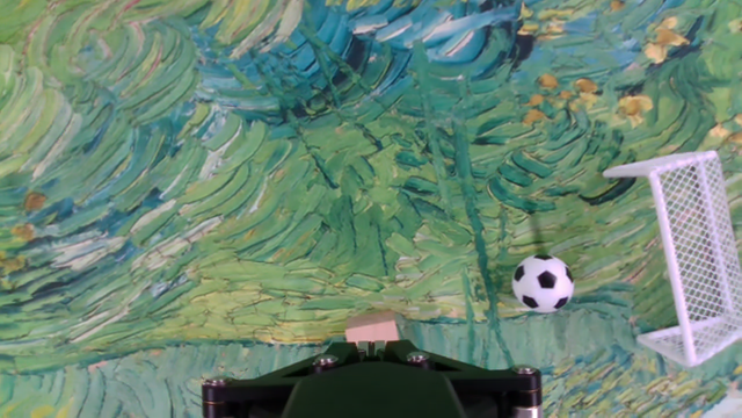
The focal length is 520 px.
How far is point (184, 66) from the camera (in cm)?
33.0
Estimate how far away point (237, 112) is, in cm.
33.2
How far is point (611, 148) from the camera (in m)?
0.341
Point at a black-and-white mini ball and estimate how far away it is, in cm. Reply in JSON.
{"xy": [542, 278], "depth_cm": 30.9}
